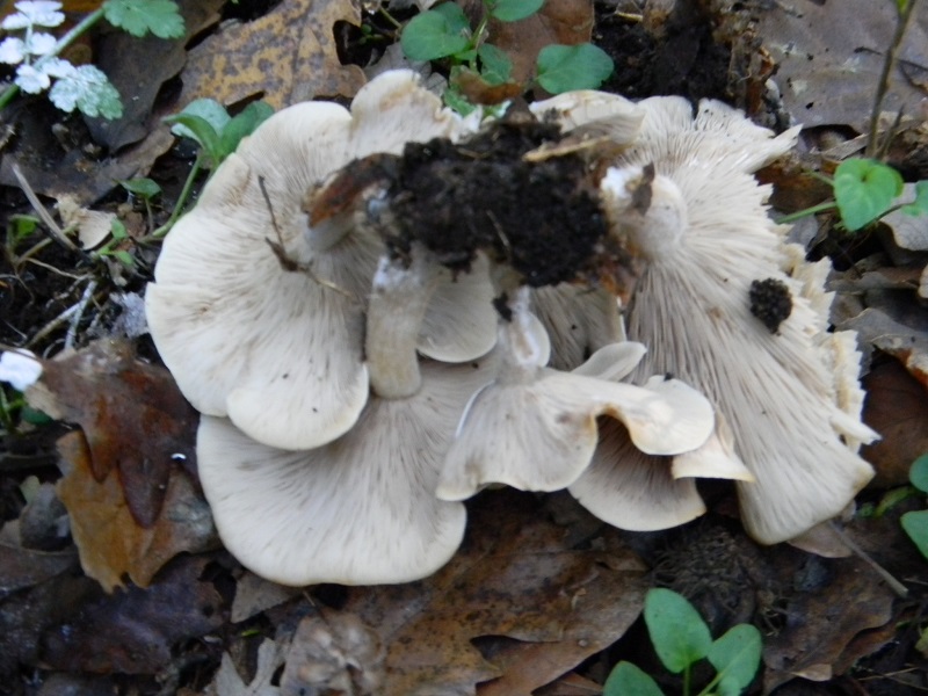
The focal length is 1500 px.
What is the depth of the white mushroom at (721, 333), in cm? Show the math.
Endpoints: (684, 97), (785, 541)
Physical size: about 15.9 cm
Apparent size = sqrt((785 - 684)^2 + (541 - 97)^2) = 455 px
Depth = focal length * physical size / apparent size = 1500 * 15.9 / 455 = 52.4 cm
